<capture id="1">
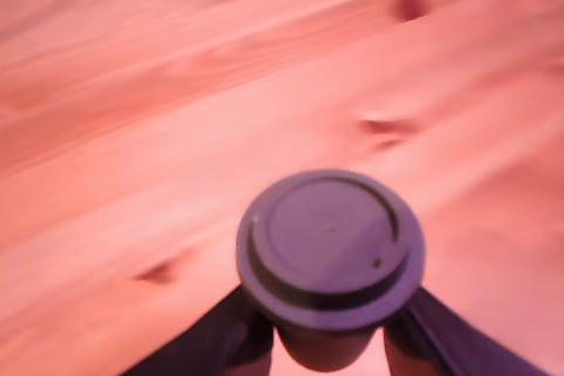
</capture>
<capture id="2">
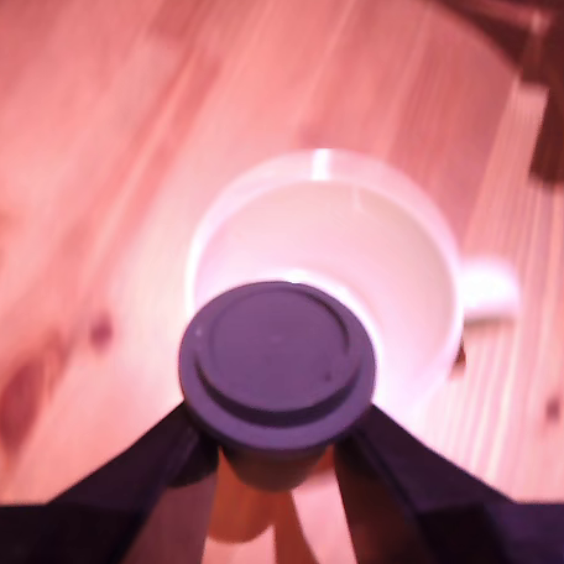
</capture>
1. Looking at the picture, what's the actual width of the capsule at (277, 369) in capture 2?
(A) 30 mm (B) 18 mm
(A)
